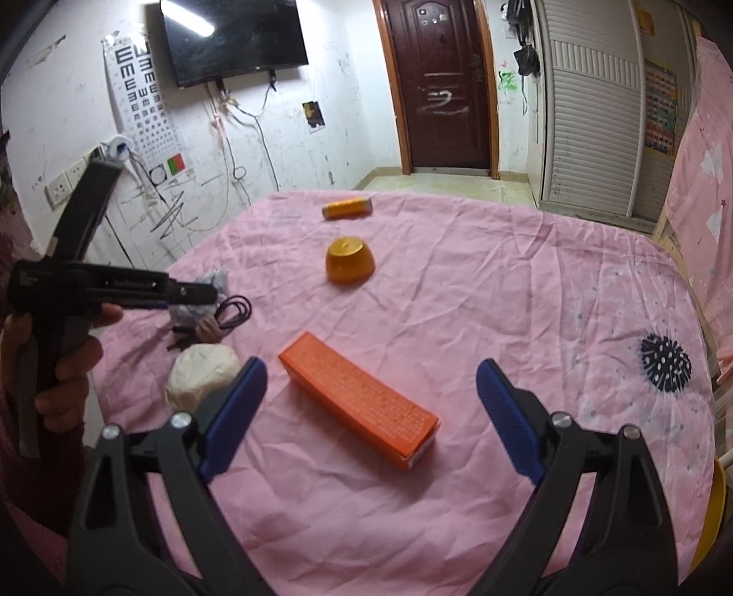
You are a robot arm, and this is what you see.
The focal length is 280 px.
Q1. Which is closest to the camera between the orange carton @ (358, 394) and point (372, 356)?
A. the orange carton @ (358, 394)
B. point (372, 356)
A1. A

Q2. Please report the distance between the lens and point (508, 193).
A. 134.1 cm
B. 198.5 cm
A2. B

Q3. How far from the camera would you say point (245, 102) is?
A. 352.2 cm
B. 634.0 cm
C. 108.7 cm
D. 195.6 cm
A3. C

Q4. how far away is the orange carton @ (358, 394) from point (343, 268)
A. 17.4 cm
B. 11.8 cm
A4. B

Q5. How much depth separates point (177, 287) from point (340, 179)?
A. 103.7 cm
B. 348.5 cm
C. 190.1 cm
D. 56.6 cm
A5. C

